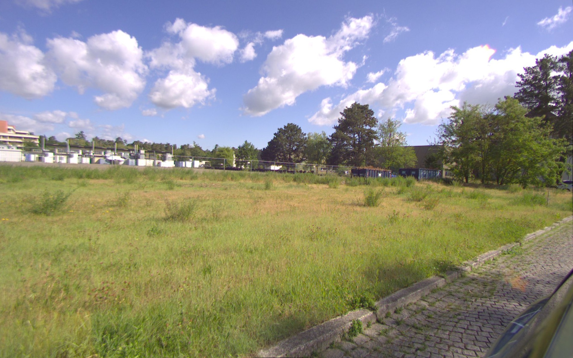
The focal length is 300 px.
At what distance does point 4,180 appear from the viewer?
14.7 meters

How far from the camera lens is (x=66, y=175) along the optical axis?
53.0ft

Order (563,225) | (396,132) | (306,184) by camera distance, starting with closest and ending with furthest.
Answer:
(563,225) < (306,184) < (396,132)

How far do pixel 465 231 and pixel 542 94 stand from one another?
5282 centimetres

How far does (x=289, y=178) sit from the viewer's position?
83.9ft

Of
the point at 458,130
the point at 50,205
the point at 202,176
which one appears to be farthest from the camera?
the point at 458,130

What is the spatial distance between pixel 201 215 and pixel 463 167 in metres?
35.7

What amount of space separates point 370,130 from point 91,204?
71.5 metres

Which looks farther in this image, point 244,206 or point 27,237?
point 244,206

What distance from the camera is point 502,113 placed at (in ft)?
113

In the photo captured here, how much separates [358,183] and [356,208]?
1311 cm

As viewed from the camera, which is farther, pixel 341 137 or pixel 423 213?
pixel 341 137

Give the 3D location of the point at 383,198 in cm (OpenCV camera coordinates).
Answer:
(524, 112, 1531)

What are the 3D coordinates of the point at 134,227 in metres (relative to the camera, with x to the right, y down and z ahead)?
(-3.34, 1.12, 6.70)

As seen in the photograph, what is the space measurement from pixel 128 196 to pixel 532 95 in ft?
194

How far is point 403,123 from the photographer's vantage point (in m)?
71.6

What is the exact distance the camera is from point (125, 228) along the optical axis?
6.63 metres

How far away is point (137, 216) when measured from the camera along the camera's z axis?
7.79 meters

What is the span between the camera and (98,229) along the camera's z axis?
588cm

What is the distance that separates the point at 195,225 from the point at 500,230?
300 inches

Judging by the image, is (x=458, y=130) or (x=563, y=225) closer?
(x=563, y=225)

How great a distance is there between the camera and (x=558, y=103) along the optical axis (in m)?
42.8

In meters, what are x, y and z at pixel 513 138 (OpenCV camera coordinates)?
(24.81, -3.81, 31.81)
